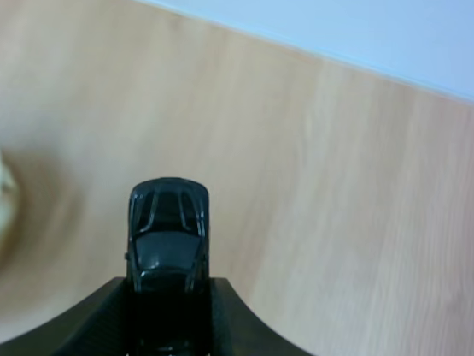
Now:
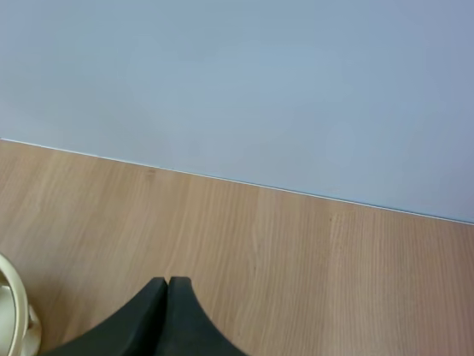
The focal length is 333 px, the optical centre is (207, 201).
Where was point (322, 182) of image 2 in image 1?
[416, 56]
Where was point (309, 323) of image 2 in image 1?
[366, 236]
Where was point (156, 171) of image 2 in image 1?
[185, 18]
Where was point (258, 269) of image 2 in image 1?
[309, 162]
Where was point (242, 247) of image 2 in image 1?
[291, 132]
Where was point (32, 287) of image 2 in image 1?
[10, 148]
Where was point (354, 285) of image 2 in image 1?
[429, 197]
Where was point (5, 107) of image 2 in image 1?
out of view
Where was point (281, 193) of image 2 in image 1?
[350, 70]
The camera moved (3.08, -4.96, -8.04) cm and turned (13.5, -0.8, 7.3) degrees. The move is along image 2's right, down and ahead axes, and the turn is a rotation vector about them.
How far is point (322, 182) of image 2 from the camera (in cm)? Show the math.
Same point in image 1: (416, 56)
Lens distortion: small
With the camera's turn undone = (416, 56) rotated by (-13.5, 0.8, -7.3) degrees = (392, 118)
Shift in x = 392 − 322 = 70 px
Pixels from centre = 392 − 207 = 185 px
Depth = (focal length × move right − pixels from centre × move ahead) / shift = (333 × 3.08 − 185 × (-8.04)) / 70 = (1025.64 − (-1487.4)) / 70 = 2513.04 / 70 = 35.9 cm
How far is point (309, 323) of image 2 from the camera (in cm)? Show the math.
Same point in image 1: (366, 236)
Lens distortion: small
With the camera's turn undone = (366, 236) rotated by (-13.5, 0.8, -7.3) degrees = (388, 297)
Shift in x = 388 − 309 = 79 px
Pixels from centre = 388 − 207 = 181 px
Depth = (focal length × move right − pixels from centre × move ahead) / shift = (333 × 3.08 − 181 × (-8.04)) / 79 = (1025.64 − (-1455.24)) / 79 = 2480.88 / 79 = 31.4 cm
